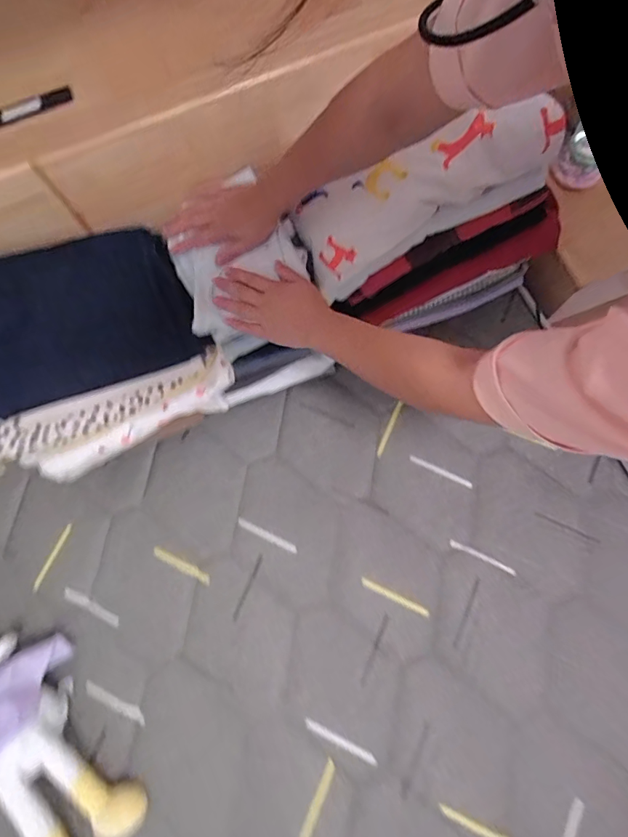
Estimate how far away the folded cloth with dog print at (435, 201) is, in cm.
53.2
